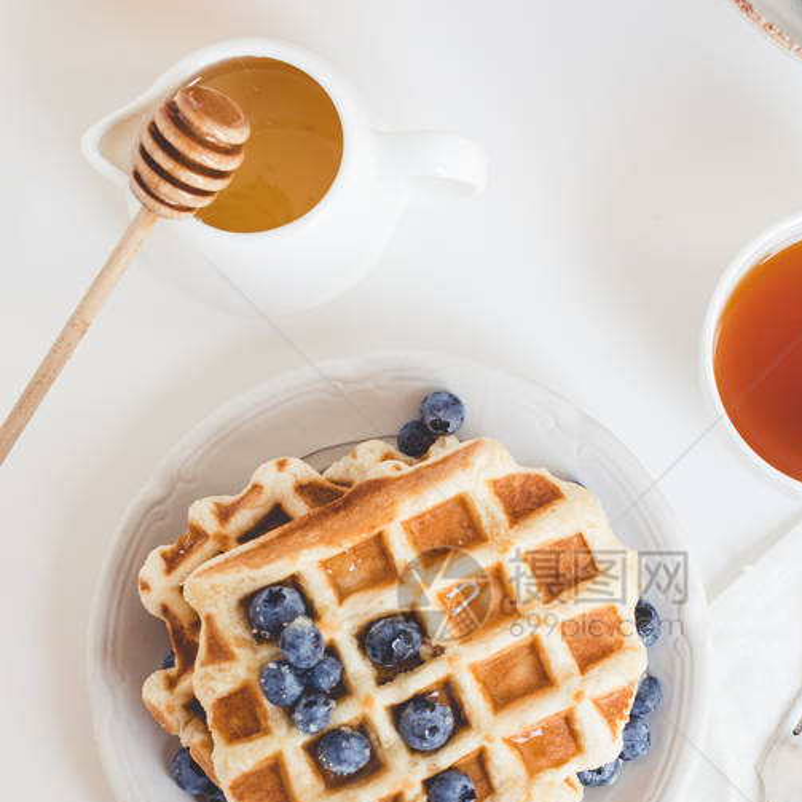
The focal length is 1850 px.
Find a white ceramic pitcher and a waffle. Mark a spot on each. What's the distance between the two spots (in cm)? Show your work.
White ceramic pitcher: at (335, 216), depth ≈ 52.0 cm
Waffle: at (479, 656), depth ≈ 51.7 cm
Difference in the image plane ≈ 13.0 cm
Depth difference = 52.0 − 51.7 = 0.3 cm
Distance = √(difference in the image plane² + depth difference²) = √(13.0² + 0.3²) = 13.0 cm
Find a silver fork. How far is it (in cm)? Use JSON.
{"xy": [782, 794], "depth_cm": 56.5}
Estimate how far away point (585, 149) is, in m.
0.570
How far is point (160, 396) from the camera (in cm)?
57.4
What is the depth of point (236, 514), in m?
0.536
